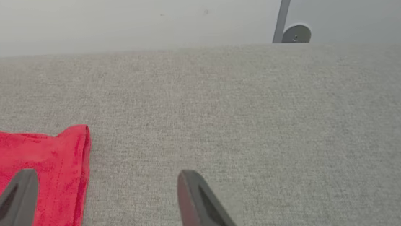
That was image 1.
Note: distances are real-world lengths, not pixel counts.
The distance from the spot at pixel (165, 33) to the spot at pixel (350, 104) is 32.1cm.
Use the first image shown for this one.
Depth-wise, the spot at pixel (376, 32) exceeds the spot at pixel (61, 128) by 44.9cm.
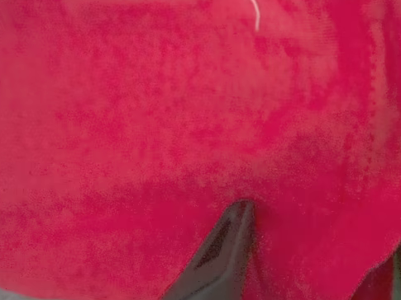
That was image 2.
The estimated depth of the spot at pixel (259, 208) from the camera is 9.8cm.
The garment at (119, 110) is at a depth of 11.8cm.
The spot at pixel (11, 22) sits 13.8cm from the camera.
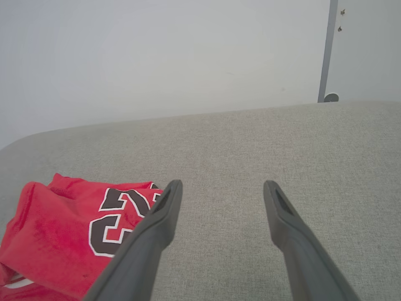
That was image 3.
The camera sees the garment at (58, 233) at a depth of 23.7cm.
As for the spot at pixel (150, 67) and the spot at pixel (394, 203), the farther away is the spot at pixel (150, 67).
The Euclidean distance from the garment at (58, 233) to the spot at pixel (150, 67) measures 51.5cm.
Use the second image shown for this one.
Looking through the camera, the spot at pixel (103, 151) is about 11.8cm away.
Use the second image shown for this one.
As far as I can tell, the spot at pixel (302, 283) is 8.8cm from the camera.
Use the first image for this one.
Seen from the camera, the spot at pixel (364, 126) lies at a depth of 28.3cm.
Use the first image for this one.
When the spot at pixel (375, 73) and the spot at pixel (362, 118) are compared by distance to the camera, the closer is the spot at pixel (362, 118).
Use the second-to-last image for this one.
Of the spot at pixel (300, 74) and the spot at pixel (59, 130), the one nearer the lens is the spot at pixel (300, 74).
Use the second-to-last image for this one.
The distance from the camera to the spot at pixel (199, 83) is 10.7cm.
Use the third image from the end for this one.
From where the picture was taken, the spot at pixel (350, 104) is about 30.2cm away.
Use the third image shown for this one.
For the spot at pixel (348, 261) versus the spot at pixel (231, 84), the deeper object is the spot at pixel (231, 84).
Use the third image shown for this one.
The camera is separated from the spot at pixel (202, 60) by 58.0cm.
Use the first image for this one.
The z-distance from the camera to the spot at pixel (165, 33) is 55.4cm.
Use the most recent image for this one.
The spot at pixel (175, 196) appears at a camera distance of 9.6cm.
